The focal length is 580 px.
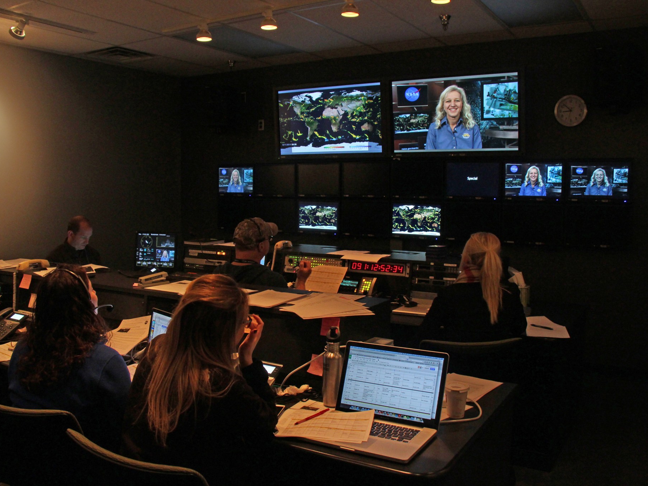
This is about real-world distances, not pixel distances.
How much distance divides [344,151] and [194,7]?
1958mm

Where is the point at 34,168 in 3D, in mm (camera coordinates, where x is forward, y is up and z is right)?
(5307, 679, -2653)

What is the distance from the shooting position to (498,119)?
4.57m

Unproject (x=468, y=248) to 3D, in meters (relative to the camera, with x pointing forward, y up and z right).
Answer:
(2.98, -0.03, 0.74)

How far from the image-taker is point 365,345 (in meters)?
1.95

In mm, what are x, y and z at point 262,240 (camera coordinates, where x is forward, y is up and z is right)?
(3061, 13, -322)

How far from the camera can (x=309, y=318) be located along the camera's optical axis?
7.17 feet

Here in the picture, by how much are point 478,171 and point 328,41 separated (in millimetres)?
1691

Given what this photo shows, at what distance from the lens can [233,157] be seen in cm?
639

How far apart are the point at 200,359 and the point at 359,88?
3978mm

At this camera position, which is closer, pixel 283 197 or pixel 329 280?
pixel 329 280

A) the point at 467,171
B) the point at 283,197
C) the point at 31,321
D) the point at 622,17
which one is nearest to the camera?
the point at 31,321

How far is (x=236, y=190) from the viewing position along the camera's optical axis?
6.20 m

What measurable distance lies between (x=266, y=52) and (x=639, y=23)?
3085 mm

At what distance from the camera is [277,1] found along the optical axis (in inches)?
152

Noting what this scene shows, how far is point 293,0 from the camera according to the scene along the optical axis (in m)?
3.82

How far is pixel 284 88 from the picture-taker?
213 inches

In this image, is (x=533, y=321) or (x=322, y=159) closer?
(x=533, y=321)

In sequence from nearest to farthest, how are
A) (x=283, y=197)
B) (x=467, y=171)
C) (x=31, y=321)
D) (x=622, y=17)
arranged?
1. (x=31, y=321)
2. (x=622, y=17)
3. (x=467, y=171)
4. (x=283, y=197)

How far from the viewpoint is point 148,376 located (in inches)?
64.3

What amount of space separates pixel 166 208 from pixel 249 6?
3.23m

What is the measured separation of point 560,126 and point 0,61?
4.74 metres

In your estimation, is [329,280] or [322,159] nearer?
[329,280]
